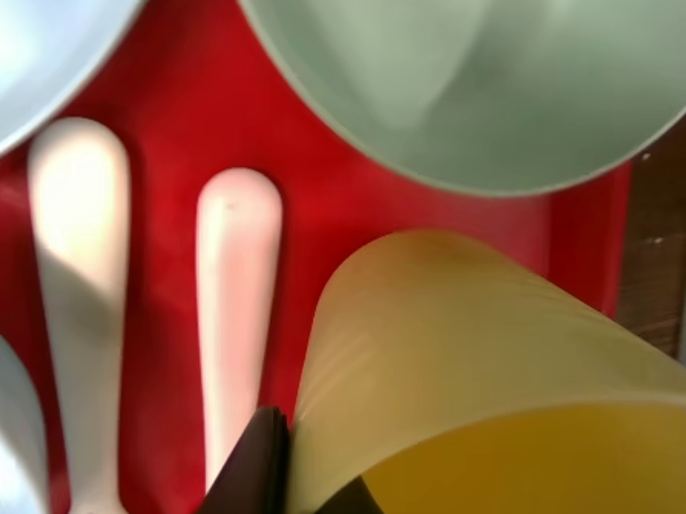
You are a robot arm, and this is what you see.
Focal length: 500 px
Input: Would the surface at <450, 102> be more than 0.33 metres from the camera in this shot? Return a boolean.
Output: False
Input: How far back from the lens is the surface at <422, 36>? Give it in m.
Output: 0.133 metres
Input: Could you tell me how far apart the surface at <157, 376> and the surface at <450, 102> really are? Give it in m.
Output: 0.112 metres
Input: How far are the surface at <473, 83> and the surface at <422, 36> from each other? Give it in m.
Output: 0.019 metres
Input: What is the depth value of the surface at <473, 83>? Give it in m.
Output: 0.139 metres
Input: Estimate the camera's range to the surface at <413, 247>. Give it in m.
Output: 0.140 metres
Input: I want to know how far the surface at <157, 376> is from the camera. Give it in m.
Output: 0.138 metres
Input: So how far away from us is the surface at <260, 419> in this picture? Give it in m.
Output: 0.085 metres
